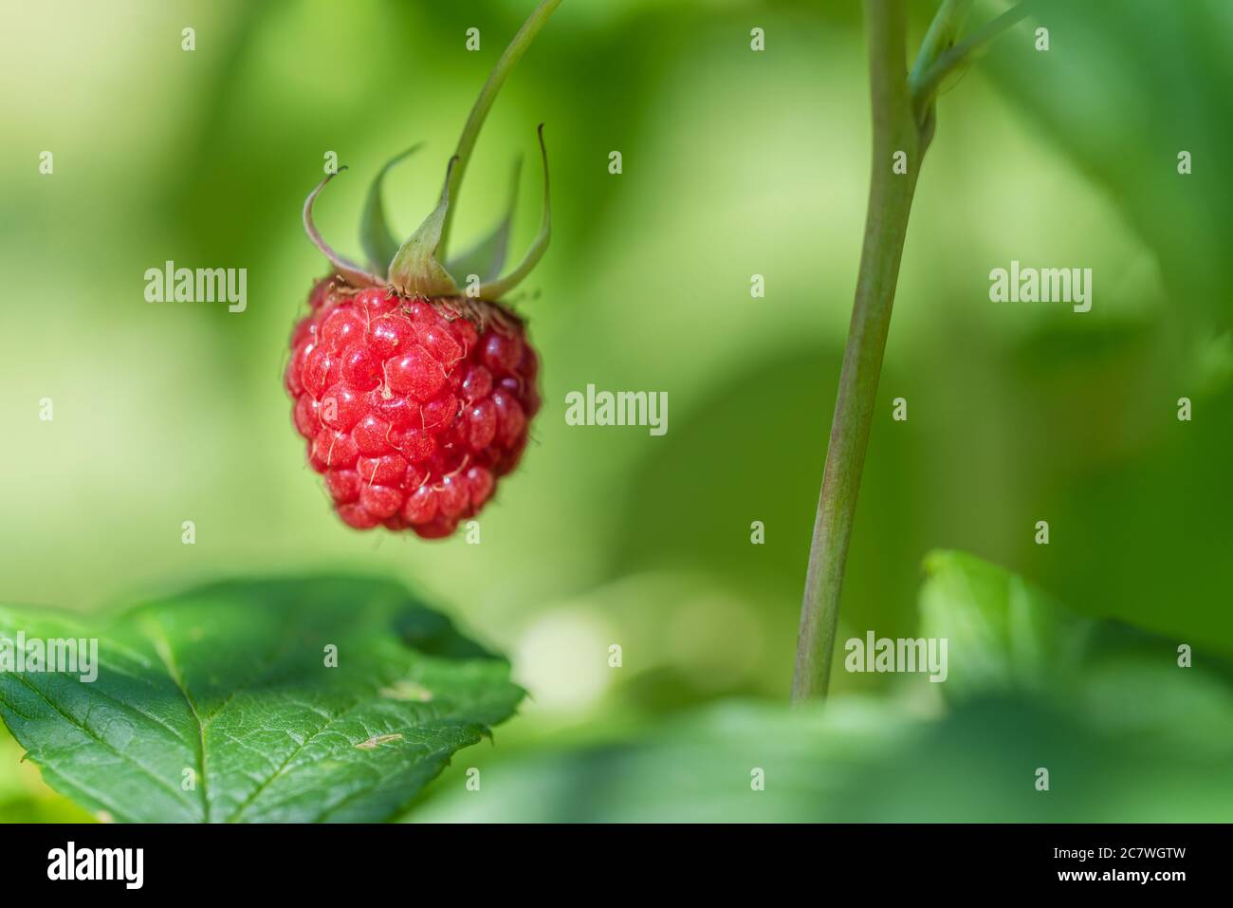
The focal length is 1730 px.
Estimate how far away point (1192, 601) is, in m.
0.15
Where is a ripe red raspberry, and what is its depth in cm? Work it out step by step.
Pixel: (410, 402)
Edges: (311, 294), (493, 491)
Size in the image = sqrt((493 - 311)**2 + (491 - 294)**2) = 268 px
Actual size ~ 1.9 cm
Depth = focal length * actual size / size in the image = 1730 * 1.9 / 268 = 12.3 cm
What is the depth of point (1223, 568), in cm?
14.9
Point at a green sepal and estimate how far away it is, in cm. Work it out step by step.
Pixel: (535, 245)
Edges: (498, 299), (542, 123)
Size in the image = sqrt((542 - 498)**2 + (299 - 123)**2) = 181 px
Actual size ~ 1.3 cm
Depth = focal length * actual size / size in the image = 1730 * 1.3 / 181 = 12.4 cm
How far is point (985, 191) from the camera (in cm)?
17.6
